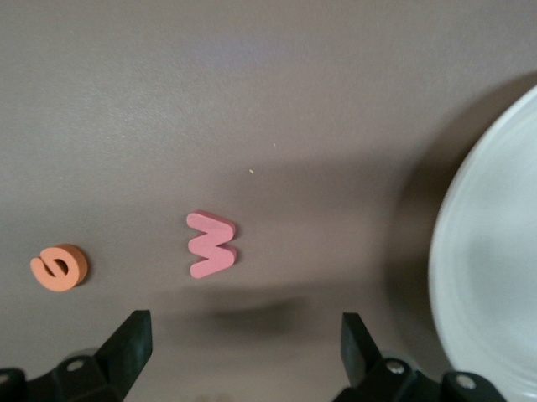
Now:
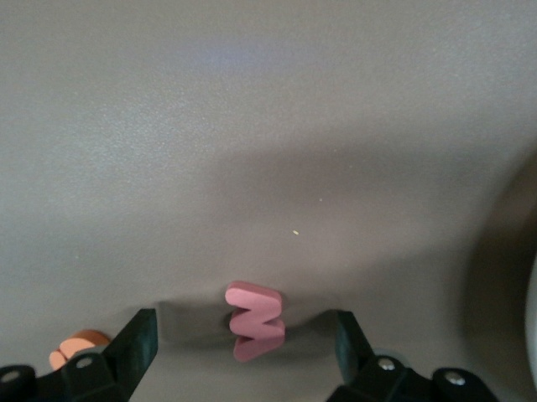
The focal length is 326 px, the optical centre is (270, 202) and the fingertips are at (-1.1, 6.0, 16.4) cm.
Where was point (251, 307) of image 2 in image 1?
[207, 231]
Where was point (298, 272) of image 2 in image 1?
[250, 206]
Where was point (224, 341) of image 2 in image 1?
[183, 258]
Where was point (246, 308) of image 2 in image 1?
[203, 231]
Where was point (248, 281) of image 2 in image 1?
[207, 211]
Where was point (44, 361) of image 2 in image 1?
[25, 269]
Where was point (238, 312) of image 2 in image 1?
[196, 234]
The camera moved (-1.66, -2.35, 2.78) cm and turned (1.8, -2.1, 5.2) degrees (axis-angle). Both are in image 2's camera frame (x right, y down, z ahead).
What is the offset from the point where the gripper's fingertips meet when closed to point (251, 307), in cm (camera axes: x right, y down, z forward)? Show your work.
Match in image 1: (207, 231)
Lens distortion: small
Corrected for the turn = (207, 231) rotated by (-1.8, 2.1, -5.2) degrees = (222, 246)
Disparity in y = 246 - 307 = -61 px
Pixels from centre = 246 - 202 = 44 px
Depth = (focal length * move down - pixels from centre * move ahead) / disparity = (326 * (-2.35) - 44 * 2.78) / (-61) = (-766.1 - 122.32) / (-61) = -888.42 / (-61) = 14.6 cm
Right of the camera = (x - centre x) * depth / focal length = (251 - 270) * 14.6 / 326 = -0.9 cm
Down from the camera = (y - centre y) * depth / focal length = (307 - 202) * 14.6 / 326 = 4.7 cm
From the fingertips = (right, down, depth) - fingertips = (-0.9, 4.7, 14.6) - (-1.1, 6.0, 16.4) = (0.2, -1.3, -1.8) cm
Between the fingers? maybe
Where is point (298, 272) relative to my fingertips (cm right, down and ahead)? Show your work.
Match in image 1: (250, 206)
Lens distortion: small
Corrected for the turn = (250, 206) rotated by (-1.8, 2.1, -5.2) degrees = (263, 217)
Disparity in y = 217 - 272 = -55 px
Pixels from centre = 217 - 202 = 15 px
Depth = (focal length * move down - pixels from centre * move ahead) / disparity = (326 * (-2.35) - 15 * 2.78) / (-55) = (-766.1 - 41.7) / (-55) = -807.8 / (-55) = 14.7 cm
Right of the camera = (x - centre x) * depth / focal length = (298 - 270) * 14.7 / 326 = 1.3 cm
Down from the camera = (y - centre y) * depth / focal length = (272 - 202) * 14.7 / 326 = 3.2 cm
From the fingertips = (right, down, depth) - fingertips = (1.3, 3.2, 14.7) - (-1.1, 6.0, 16.4) = (2.4, -2.8, -1.7) cm
Between the fingers? no
